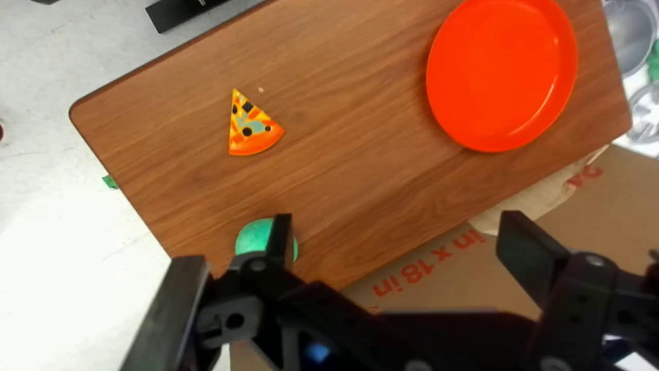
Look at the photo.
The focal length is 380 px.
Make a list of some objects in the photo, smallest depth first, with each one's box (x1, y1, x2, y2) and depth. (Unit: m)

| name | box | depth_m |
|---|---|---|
| green ball | [235, 218, 298, 261] | 0.398 |
| toy pizza slice | [229, 89, 284, 156] | 0.404 |
| cardboard box | [231, 146, 659, 371] | 0.441 |
| red plate | [426, 0, 578, 152] | 0.454 |
| metal bowl | [604, 0, 657, 77] | 0.815 |

